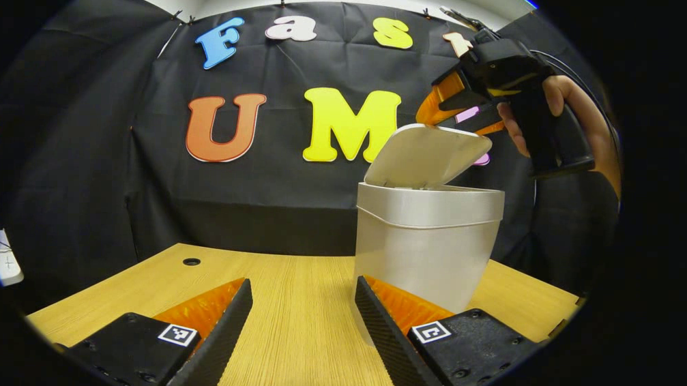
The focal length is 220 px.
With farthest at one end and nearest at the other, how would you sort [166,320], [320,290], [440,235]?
[320,290]
[440,235]
[166,320]

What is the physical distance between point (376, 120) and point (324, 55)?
35.0 cm

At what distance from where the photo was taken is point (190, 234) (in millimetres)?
590

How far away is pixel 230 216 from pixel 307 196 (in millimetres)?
255

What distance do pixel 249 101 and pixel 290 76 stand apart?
0.18 m

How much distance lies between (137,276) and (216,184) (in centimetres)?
40.8

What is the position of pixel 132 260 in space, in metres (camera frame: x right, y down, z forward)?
(-0.764, 0.295, 0.483)

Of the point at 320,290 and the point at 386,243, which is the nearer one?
the point at 386,243

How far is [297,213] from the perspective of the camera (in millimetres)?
650

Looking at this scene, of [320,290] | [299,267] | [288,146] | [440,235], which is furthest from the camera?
[288,146]

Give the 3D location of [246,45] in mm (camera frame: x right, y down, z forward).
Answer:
(-346, -668, 606)

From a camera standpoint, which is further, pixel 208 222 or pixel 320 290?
pixel 208 222

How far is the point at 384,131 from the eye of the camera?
2.322 ft

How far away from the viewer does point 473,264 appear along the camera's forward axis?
0.26 m

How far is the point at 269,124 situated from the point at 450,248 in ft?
2.08

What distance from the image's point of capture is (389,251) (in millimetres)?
233

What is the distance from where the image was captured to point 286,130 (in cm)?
64.8

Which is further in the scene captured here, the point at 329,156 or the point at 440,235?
the point at 329,156

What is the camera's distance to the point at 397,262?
230mm

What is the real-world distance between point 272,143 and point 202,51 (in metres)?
0.60

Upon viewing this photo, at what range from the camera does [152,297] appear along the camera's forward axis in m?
0.24

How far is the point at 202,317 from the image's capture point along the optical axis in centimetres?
7.5

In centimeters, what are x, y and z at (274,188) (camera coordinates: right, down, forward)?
(-20.9, -1.6, 64.0)
